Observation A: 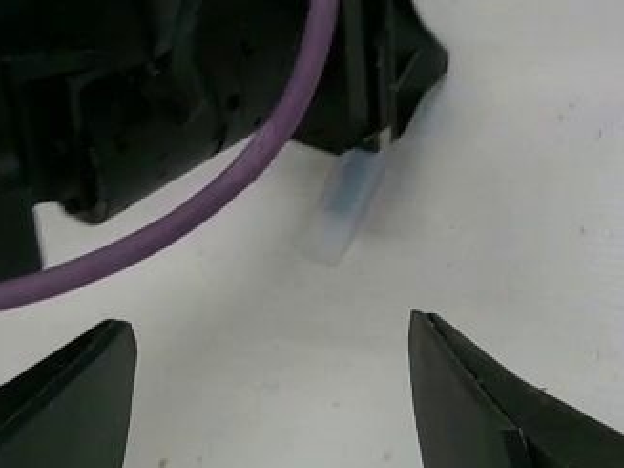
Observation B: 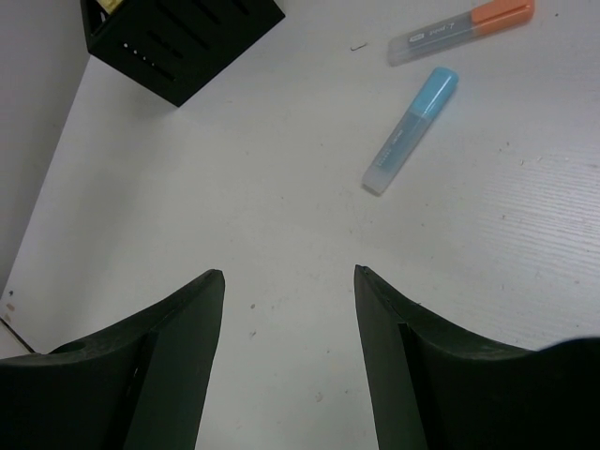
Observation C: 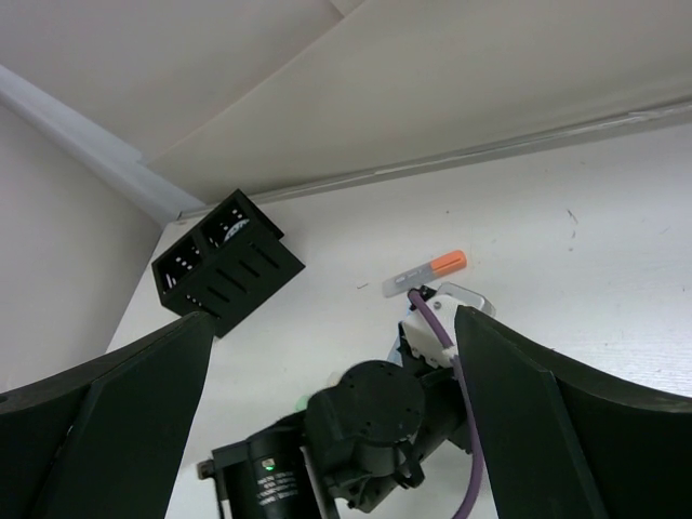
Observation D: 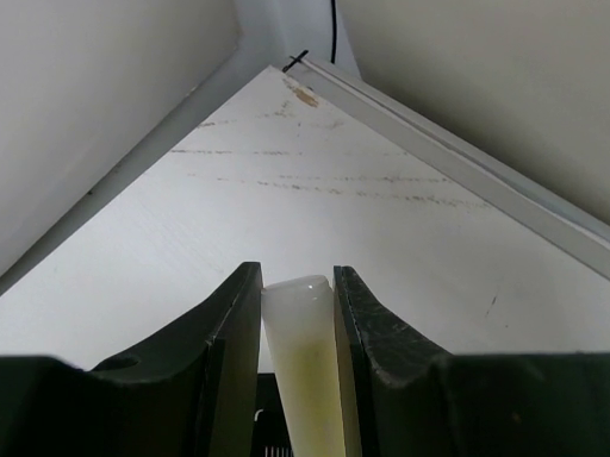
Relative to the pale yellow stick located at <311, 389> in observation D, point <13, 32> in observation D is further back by 0.207 metres.
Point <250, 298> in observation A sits 0.398 metres from the camera.
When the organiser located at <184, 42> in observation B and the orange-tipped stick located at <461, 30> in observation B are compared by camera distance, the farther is the organiser.
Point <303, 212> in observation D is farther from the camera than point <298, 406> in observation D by 0.234 metres.
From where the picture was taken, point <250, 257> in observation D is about 0.367 metres away.
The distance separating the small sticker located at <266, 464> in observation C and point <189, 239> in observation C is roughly 0.480 metres.
